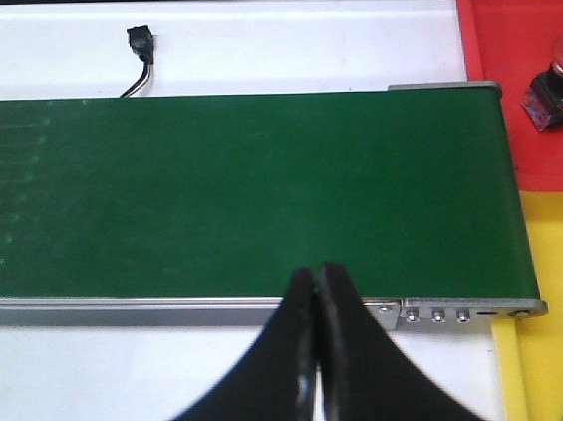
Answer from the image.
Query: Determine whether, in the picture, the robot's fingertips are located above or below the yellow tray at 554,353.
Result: above
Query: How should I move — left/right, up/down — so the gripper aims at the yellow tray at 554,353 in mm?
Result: right 149 mm and down 150 mm
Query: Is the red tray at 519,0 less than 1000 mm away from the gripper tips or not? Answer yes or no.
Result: yes
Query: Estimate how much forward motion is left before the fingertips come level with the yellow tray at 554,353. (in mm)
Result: approximately 159 mm
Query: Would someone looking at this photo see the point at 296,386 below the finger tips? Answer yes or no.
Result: yes
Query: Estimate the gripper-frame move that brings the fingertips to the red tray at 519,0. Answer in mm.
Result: right 188 mm, up 58 mm and forward 402 mm
